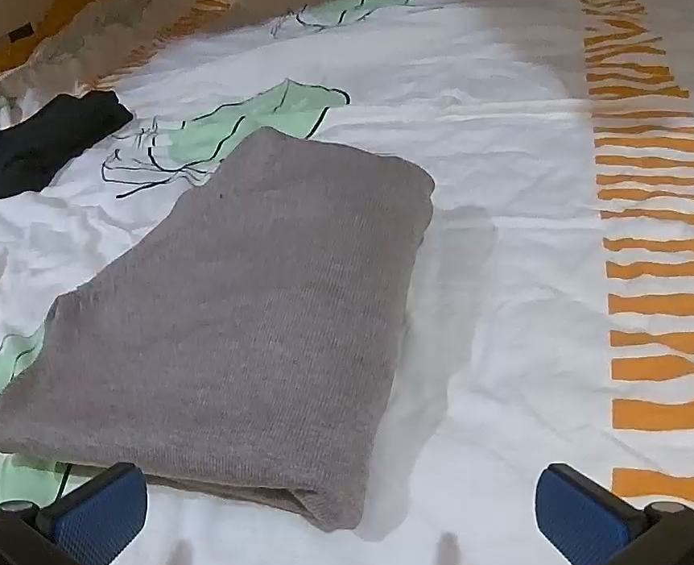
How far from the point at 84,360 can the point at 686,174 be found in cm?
41.6

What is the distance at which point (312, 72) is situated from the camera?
0.759 meters

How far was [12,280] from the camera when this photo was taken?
0.480 meters

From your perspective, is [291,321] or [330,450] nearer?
[330,450]

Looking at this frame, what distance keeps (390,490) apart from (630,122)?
1.291ft

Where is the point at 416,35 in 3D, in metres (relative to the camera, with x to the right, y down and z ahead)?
(0.093, -0.333, 0.755)

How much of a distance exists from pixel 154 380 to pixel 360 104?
0.435m

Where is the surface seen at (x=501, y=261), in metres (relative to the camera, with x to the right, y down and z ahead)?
(0.093, -0.013, 0.350)

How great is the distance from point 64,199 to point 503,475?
56.0 cm

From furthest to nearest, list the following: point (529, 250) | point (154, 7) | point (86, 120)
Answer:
point (154, 7) → point (86, 120) → point (529, 250)

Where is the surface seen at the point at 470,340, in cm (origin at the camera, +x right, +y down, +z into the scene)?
(6.3, 2.9, 30.0)

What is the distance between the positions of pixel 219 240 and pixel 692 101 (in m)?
0.441

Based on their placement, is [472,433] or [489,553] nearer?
[489,553]

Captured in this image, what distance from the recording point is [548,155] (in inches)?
17.62

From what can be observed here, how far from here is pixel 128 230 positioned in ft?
1.654

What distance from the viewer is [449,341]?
0.992 feet

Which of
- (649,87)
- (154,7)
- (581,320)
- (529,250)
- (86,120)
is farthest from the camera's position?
(154,7)

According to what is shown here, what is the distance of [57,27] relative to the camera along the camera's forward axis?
48.75 inches

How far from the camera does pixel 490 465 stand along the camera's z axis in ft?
0.767

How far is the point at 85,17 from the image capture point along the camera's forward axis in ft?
4.088

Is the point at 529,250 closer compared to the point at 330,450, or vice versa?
the point at 330,450

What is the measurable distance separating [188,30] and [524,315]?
1088 millimetres

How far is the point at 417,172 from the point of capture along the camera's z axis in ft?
1.190
